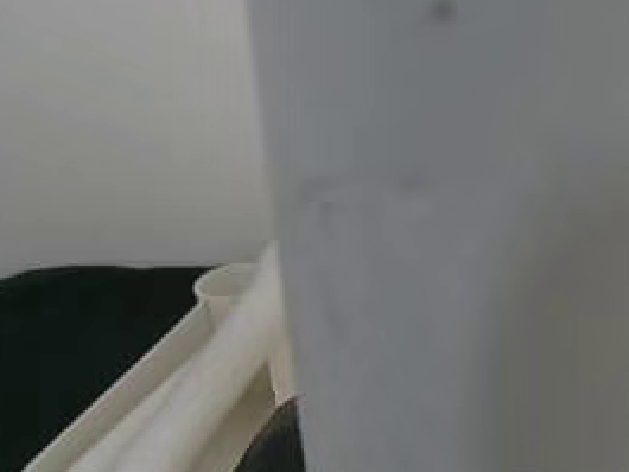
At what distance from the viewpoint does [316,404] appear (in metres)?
0.06

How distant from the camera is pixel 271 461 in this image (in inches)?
3.22

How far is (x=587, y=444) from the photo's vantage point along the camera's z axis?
0.05 metres

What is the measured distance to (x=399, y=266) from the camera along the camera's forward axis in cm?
5.4

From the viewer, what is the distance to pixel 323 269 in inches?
2.29

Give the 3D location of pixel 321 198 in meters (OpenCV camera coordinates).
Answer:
(0.001, -0.002, 0.056)

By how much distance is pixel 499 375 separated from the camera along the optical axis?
0.05 metres

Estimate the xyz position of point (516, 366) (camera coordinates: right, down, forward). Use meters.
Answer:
(0.011, 0.007, 0.053)

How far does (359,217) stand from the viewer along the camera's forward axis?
0.06 meters

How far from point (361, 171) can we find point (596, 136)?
0.043ft

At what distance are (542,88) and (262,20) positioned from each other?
1.8 cm

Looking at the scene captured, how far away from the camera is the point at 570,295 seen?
0.05 metres

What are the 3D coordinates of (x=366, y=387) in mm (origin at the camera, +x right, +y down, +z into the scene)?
(3, 9, 58)

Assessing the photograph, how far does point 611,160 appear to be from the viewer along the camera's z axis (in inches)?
1.89
